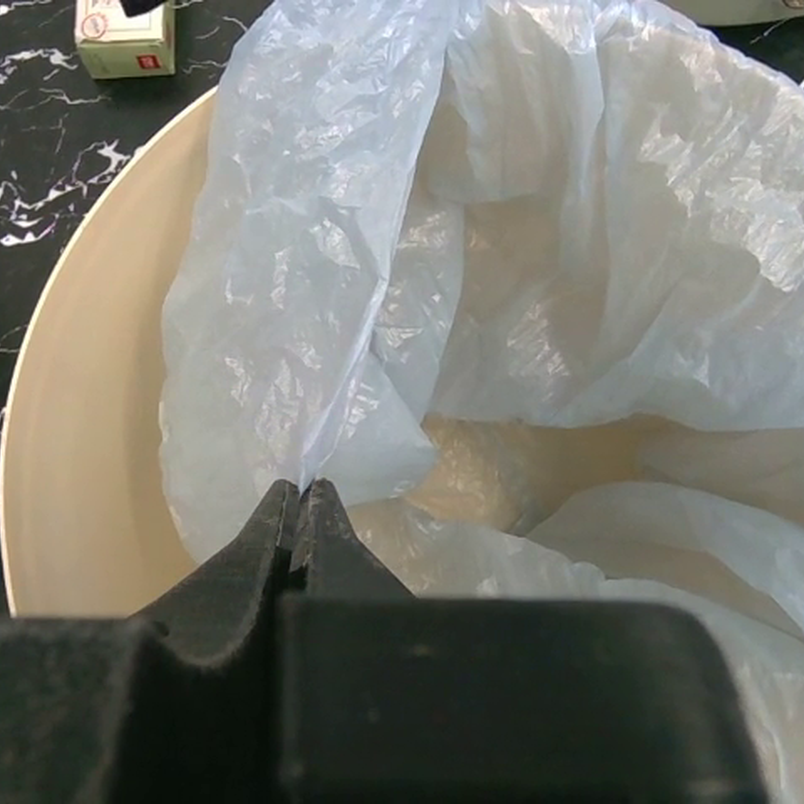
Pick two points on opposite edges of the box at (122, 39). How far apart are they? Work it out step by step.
True size ≈ 5.9 cm
Endpoints: (76, 39), (173, 39)
Apparent size = 173 − 76 = 97 px
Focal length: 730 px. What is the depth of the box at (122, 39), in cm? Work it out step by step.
Depth = focal length × true size ÷ apparent size = 730 × 5.9 ÷ 97 = 44.4 cm
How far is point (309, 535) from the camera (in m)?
0.11
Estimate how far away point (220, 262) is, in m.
0.17
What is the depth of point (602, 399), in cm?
24.2
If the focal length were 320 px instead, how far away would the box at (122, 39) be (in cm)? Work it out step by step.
Depth = focal length × true size ÷ apparent size = 320 × 5.9 ÷ 97 = 19.5 cm
